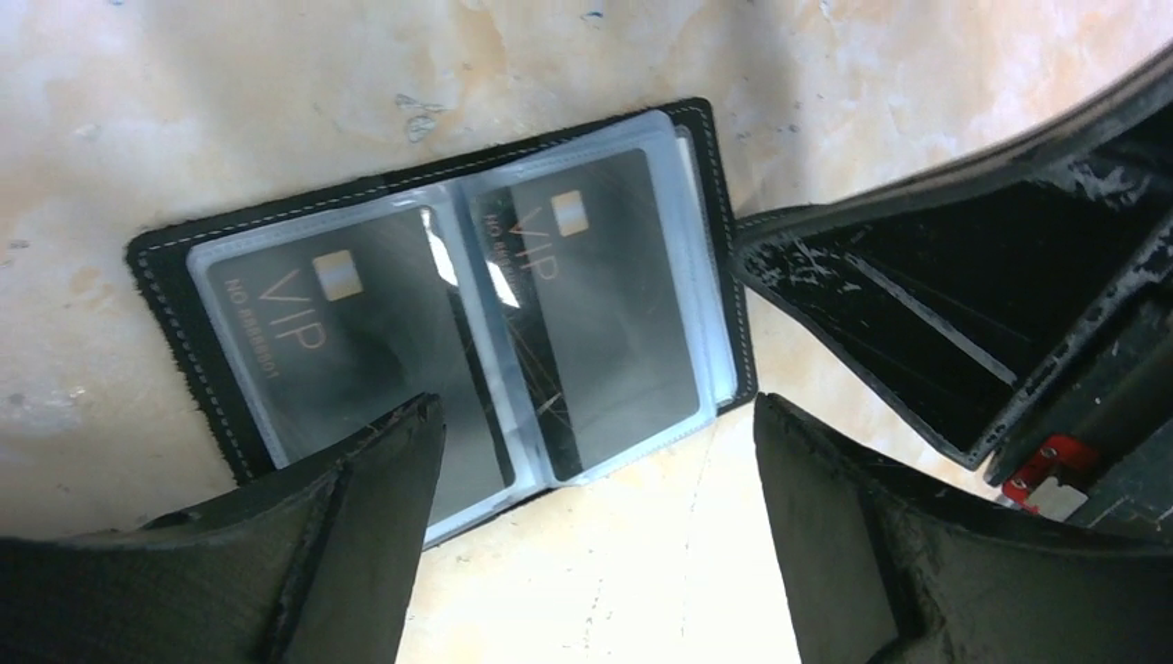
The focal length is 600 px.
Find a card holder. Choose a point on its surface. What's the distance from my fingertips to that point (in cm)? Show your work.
Where the fingertips would meet: pixel (596, 410), depth ≈ 14.9 cm
Card holder: pixel (389, 287), depth ≈ 15.0 cm
Ahead = object depth - fingertip depth = 15.0 - 14.9 = 0.1 cm
Right of the fingertips ≈ -5.2 cm
Down from the fingertips ≈ -3.1 cm
Straight-line distance = √(ahead² + right² + down²) = √(0.1² + (-5.2)² + (-3.1)²) = 6.1 cm
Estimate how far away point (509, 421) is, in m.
0.172
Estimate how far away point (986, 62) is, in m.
0.230
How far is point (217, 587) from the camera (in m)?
0.061
